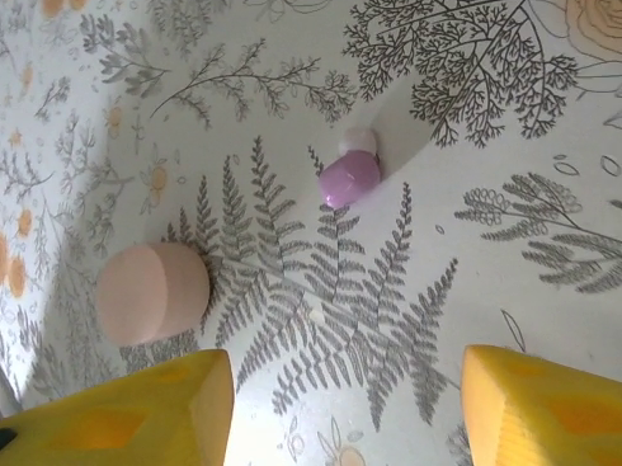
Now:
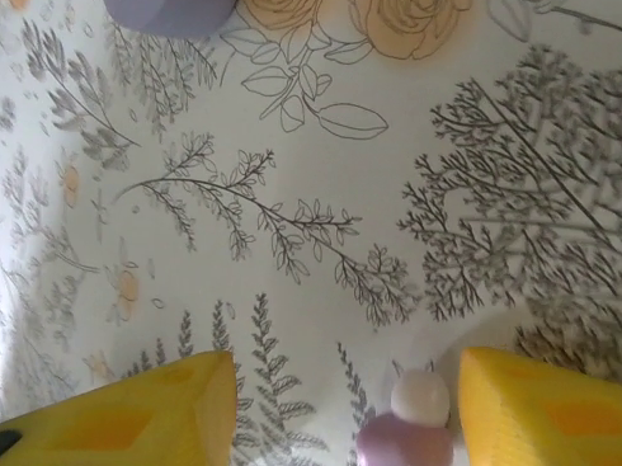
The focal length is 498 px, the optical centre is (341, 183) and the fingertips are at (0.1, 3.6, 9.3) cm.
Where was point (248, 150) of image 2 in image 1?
[248, 43]
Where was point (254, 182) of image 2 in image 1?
[252, 63]
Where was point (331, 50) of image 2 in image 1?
out of view
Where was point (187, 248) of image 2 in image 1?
[204, 128]
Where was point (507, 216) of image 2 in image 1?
[401, 22]
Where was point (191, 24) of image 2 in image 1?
out of view
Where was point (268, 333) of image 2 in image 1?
[262, 162]
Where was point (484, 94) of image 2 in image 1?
out of view
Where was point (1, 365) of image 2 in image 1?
[43, 300]
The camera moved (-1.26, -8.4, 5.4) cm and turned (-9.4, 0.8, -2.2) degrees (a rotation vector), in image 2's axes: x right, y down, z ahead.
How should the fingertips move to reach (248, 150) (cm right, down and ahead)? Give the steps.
Match in image 1: (248, 43)
Lens distortion: small
With the camera's turn undone = (248, 43) rotated by (9.4, -0.8, 2.2) degrees = (242, -55)
Disparity in y = -55 - 150 = -205 px
Pixels from centre = -55 - 183 = -238 px
Depth = (focal length × move down - pixels from centre × move ahead) / disparity = (498 × (-8.4) - (-238) × 5.4) / (-205) = (-4183.2 - (-1285.2)) / (-205) = -2898 / (-205) = 14.1 cm
Right of the camera = (x - centre x) × depth / focal length = (248 - 341) × 14.1 / 498 = -2.6 cm
Down from the camera = (y - centre y) × depth / focal length = (150 - 183) × 14.1 / 498 = -0.9 cm
Offset = (right, down, depth) - fingertips = (-2.6, -0.9, 14.1) - (0.1, 3.6, 9.3) = (-2.7, -4.5, 4.8) cm
Is that point where the fingertips would close? no
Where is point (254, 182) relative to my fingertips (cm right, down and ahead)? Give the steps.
Match in image 1: (252, 63)
Lens distortion: small
With the camera's turn undone = (252, 63) rotated by (9.4, -0.8, 2.2) degrees = (246, -32)
Disparity in y = -32 - 182 = -214 px
Pixels from centre = -32 - 183 = -215 px
Depth = (focal length × move down - pixels from centre × move ahead) / disparity = (498 × (-8.4) - (-215) × 5.4) / (-214) = (-4183.2 - (-1161)) / (-214) = -3022.2 / (-214) = 14.1 cm
Right of the camera = (x - centre x) × depth / focal length = (254 - 341) × 14.1 / 498 = -2.5 cm
Down from the camera = (y - centre y) × depth / focal length = (182 - 183) × 14.1 / 498 = 0.0 cm
Offset = (right, down, depth) - fingertips = (-2.5, 0.0, 14.1) - (0.1, 3.6, 9.3) = (-2.6, -3.6, 4.8) cm
Is that point where the fingertips would close? no
